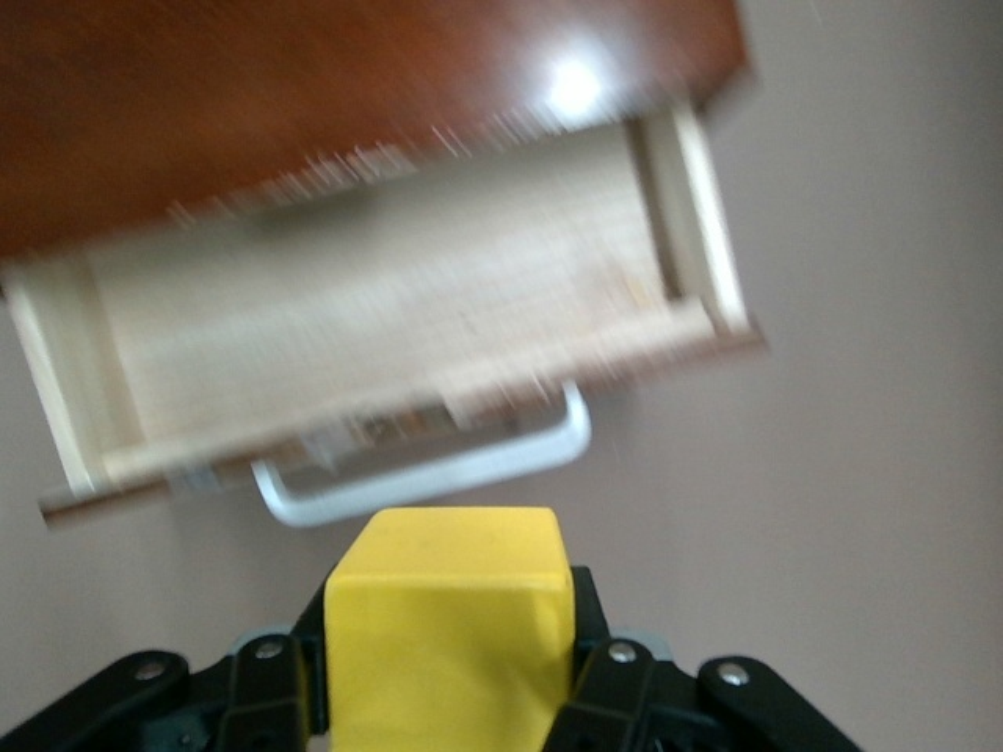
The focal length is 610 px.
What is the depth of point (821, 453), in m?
0.465
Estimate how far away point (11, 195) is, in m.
0.239
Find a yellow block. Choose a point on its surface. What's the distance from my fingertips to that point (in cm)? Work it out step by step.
Where the fingertips would meet: at (465, 599), depth ≈ 16.4 cm
Yellow block: at (450, 602), depth ≈ 12.3 cm
Ahead = object depth - fingertip depth = 12.3 - 16.4 = -4.1 cm
Right of the fingertips ≈ 0.0 cm
Down from the fingertips ≈ -1.4 cm
Distance = √(ahead² + right² + down²) = √((-4.1)² + 0.0² + (-1.4)²) = 4.3 cm
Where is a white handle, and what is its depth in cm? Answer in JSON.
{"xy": [552, 447], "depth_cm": 31.8}
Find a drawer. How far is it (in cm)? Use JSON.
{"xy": [433, 298], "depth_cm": 33.0}
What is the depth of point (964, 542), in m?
0.471
